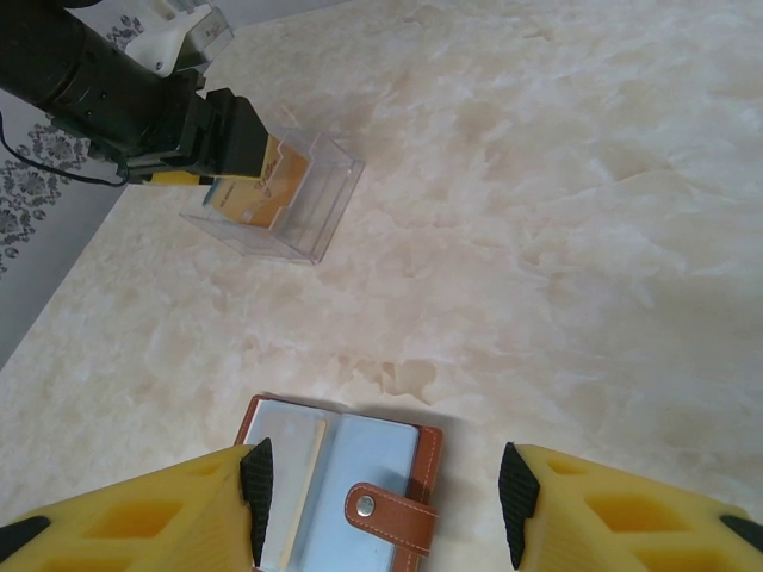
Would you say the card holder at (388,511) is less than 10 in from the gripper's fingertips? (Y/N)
Y
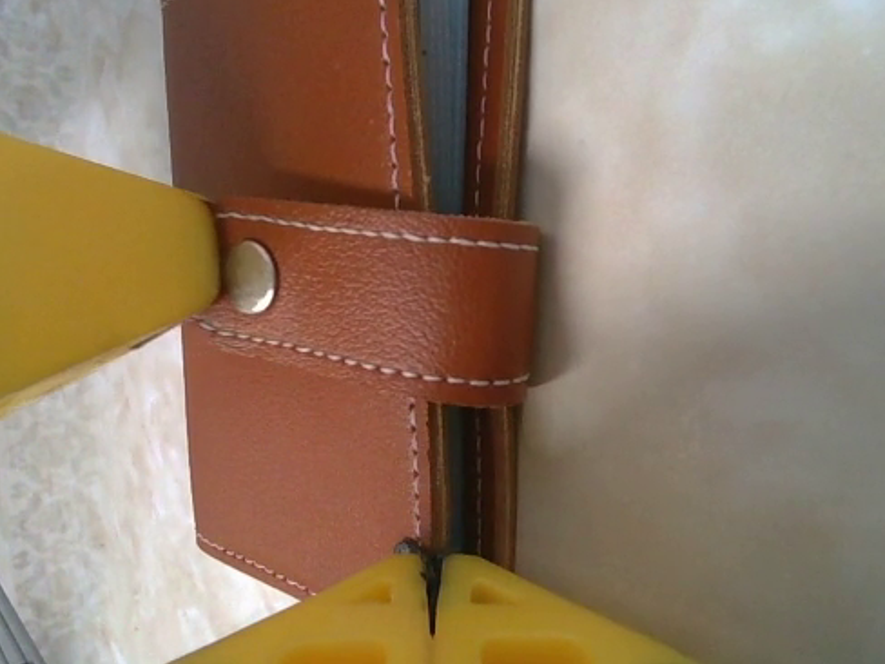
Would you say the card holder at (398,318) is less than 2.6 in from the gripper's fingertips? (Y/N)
Y
